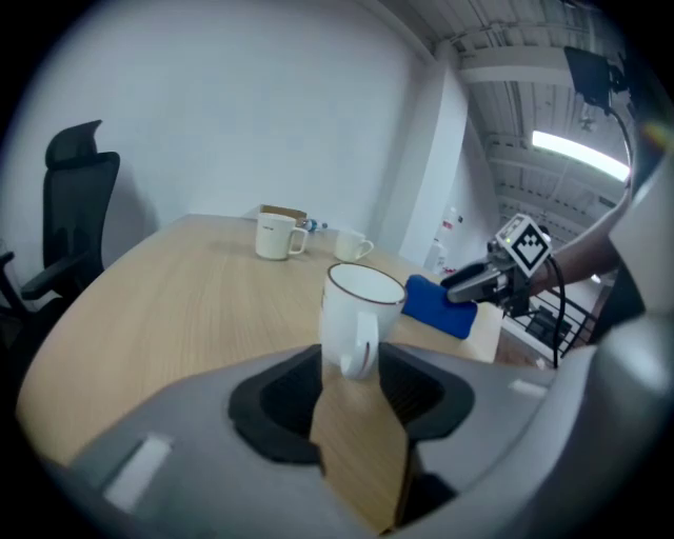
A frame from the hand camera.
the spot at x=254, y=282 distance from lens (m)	0.254
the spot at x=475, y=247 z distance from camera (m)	3.148
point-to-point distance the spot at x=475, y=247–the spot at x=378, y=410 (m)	4.430
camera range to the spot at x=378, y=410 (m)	0.115
